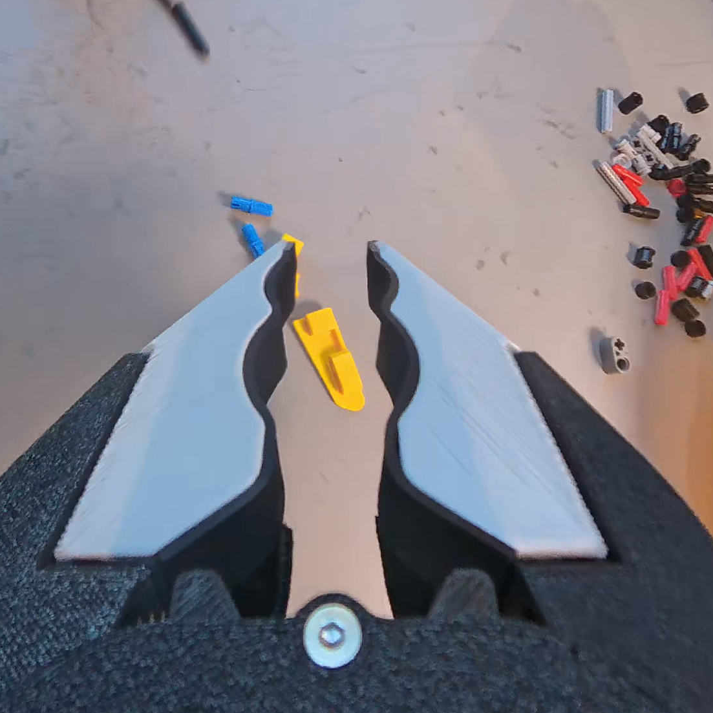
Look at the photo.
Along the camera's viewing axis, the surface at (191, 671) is 5.2 centimeters out.
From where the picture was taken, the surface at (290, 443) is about 18.7 centimeters away.
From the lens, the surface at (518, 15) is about 24.2 centimeters away.
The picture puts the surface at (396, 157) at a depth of 21.4 centimeters.
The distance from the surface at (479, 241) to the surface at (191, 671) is 19.6 centimeters.
